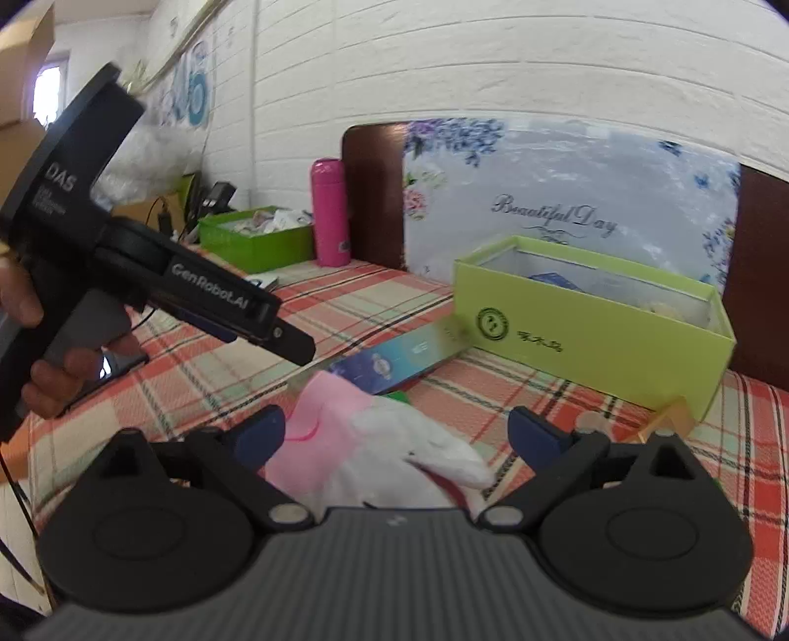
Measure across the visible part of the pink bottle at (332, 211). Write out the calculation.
Actual size: about 6.0 cm
Endpoints: (313, 213), (346, 211)
Size in pixels = sqrt((346 - 313)^2 + (213 - 211)^2) = 33 px
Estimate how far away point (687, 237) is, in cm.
32.0
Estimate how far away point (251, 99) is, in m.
0.808
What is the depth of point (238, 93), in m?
0.841
